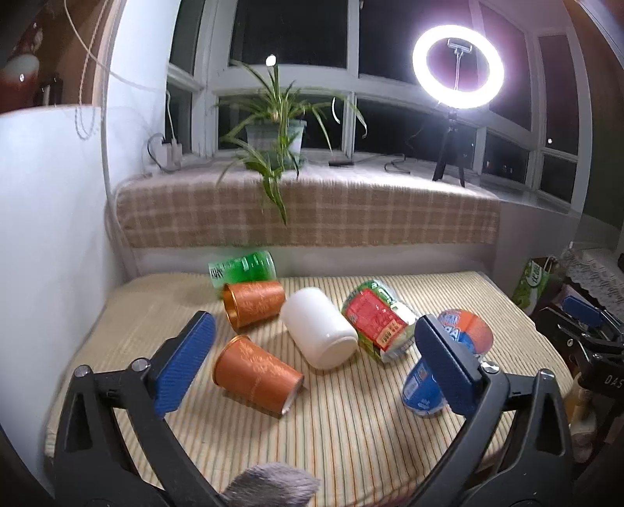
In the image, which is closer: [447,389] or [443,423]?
[447,389]

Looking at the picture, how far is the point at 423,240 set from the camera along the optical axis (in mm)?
506

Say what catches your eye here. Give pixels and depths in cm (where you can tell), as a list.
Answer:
- potted plant (273,144)
- white cup (320,332): 26.5 cm
- ring light (458,66)
- red-green packet cup (378,320): 28.2 cm
- green cup (244,269): 40.3 cm
- white wall (51,234)

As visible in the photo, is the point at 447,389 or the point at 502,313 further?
the point at 502,313

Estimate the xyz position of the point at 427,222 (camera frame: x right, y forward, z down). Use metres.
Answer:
(0.254, 0.488, -0.054)

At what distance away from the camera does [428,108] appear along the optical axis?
1064mm

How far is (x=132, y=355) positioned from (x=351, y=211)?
45.8 centimetres

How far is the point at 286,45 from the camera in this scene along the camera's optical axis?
86.5cm

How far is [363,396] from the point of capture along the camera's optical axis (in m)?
0.247

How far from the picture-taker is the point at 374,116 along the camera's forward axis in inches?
42.67

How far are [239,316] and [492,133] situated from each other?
1753 millimetres

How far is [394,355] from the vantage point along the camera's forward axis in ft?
0.930

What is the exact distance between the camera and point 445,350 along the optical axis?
74 millimetres

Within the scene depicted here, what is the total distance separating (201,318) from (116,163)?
0.537 metres

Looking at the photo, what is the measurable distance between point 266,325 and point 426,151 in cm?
129.1

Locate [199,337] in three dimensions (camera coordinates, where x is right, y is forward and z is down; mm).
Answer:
(-48, 89, 38)

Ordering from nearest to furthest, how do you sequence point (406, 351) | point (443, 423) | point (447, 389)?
1. point (447, 389)
2. point (443, 423)
3. point (406, 351)

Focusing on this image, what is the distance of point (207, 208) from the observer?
0.422 metres
